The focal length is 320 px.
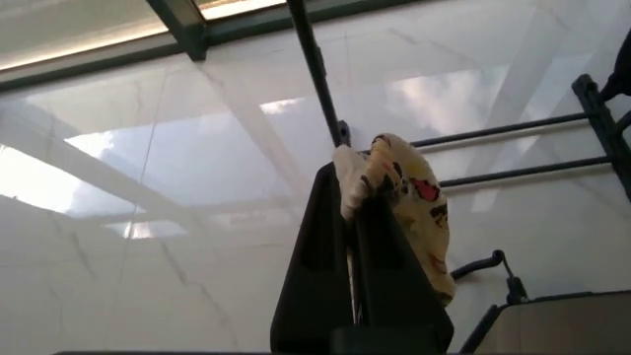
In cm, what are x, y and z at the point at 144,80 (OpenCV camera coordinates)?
(-69.8, -41.3, 133.2)

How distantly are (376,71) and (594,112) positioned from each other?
63.0 cm

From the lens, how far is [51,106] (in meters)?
1.385

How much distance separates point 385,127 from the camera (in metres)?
1.020

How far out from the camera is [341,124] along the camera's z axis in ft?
3.366

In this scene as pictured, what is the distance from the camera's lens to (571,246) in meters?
0.786

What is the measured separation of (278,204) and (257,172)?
5.33 inches

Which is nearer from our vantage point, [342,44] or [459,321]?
[459,321]

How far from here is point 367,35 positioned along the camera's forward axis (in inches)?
46.48

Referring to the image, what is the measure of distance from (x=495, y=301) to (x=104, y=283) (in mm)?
1056

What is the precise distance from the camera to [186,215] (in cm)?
98.3

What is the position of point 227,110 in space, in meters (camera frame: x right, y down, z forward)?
(-0.305, -0.246, 1.156)

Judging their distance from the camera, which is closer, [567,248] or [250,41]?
[567,248]

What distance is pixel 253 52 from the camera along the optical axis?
126.3 centimetres

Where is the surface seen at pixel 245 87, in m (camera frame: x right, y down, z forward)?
(-0.249, -0.341, 1.190)

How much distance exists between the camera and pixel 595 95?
88.1 centimetres

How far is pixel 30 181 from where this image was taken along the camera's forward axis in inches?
46.92

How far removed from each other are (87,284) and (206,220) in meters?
0.390

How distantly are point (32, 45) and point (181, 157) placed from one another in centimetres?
109.6

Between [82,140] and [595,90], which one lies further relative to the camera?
[82,140]

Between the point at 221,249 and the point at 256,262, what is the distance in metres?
0.116
